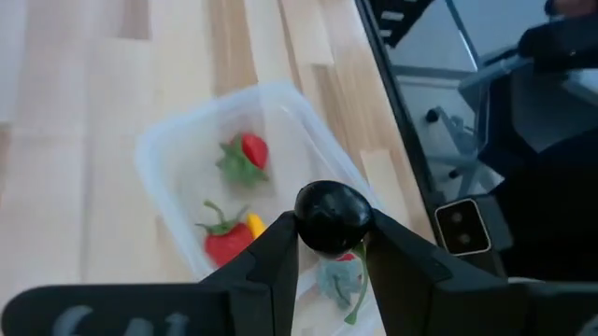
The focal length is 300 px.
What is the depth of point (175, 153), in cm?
23.4
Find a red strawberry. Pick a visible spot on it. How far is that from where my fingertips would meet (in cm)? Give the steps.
Where the fingertips would meet: pixel (330, 223), depth ≈ 11.0 cm
Red strawberry: pixel (254, 144), depth ≈ 25.1 cm
Forward = object depth − fingertip depth = 25.1 − 11.0 = 14.1 cm
Right of the fingertips ≈ -4.9 cm
Down from the fingertips ≈ -4.1 cm
Distance = √(forward² + right² + down²) = √(14.1² + (-4.9)² + (-4.1)²) = 15.5 cm
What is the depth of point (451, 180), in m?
1.183
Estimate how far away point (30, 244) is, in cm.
18.5
